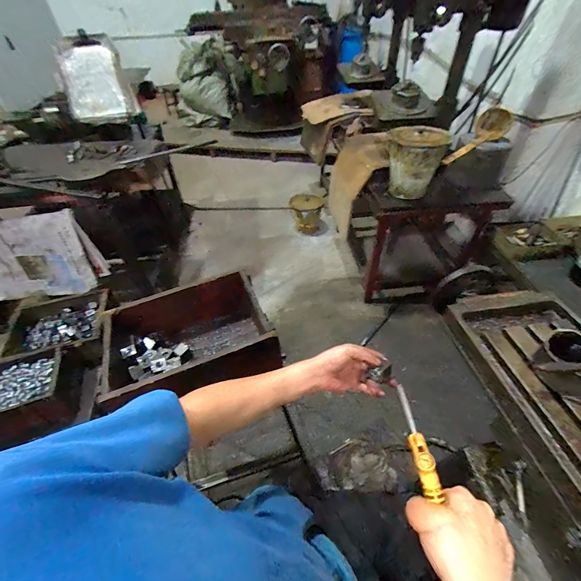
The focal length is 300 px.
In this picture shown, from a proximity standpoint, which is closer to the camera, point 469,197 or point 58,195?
point 58,195

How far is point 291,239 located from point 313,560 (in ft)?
7.138

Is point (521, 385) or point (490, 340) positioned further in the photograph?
point (490, 340)

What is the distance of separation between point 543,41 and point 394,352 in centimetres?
175.7

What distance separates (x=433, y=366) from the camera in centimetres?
144.3

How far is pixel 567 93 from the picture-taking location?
60.15 inches

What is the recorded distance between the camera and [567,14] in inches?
54.73

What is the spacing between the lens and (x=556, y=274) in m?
1.445

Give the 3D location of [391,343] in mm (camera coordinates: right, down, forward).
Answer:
(551, 286, 1651)

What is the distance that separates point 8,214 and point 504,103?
2546 millimetres

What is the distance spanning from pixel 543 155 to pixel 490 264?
735mm

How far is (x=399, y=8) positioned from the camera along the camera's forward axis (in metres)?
1.860

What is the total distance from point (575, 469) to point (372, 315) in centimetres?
141.3

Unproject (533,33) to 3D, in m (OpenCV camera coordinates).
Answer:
(1.333, -1.408, 1.659)

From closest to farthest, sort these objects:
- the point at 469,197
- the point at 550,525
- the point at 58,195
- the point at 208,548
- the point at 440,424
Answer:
the point at 208,548
the point at 550,525
the point at 58,195
the point at 440,424
the point at 469,197

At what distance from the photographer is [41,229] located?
121.6 centimetres

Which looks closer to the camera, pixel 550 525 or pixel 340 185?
pixel 550 525

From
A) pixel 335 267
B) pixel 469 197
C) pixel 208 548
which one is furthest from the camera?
pixel 335 267

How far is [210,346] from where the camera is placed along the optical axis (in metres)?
0.779

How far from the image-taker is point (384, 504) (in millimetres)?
549

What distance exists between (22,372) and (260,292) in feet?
3.861

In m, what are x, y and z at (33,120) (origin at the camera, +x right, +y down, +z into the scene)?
(-1.472, -0.970, 1.734)

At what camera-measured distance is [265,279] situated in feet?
6.746
